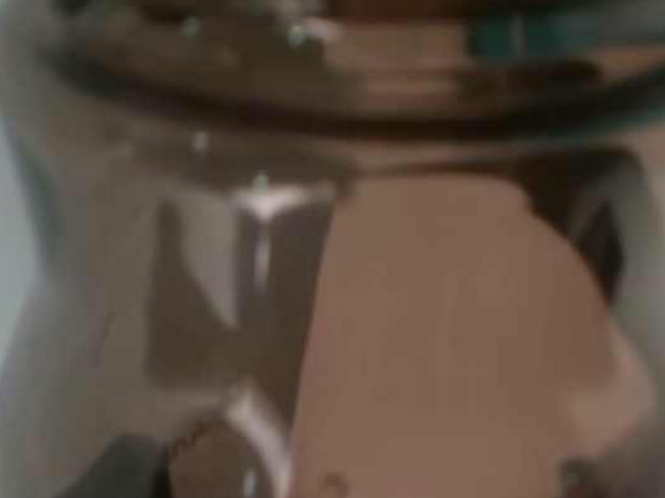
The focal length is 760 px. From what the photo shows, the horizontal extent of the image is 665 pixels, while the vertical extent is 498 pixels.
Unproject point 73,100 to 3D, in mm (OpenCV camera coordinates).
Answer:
(-109, -62, 321)

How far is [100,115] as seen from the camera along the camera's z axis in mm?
320

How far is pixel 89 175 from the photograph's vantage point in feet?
1.037

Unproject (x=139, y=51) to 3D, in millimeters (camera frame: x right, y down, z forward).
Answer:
(-82, -84, 327)

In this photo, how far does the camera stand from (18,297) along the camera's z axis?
31.4cm

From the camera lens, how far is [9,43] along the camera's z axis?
0.323 metres

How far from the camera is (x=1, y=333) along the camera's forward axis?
0.312m

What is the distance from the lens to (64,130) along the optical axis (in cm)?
32.0

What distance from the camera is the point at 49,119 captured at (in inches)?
12.62

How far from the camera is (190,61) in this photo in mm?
328

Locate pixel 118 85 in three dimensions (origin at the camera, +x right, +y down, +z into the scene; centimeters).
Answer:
(-9.1, -6.9, 32.4)

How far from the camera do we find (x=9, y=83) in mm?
321
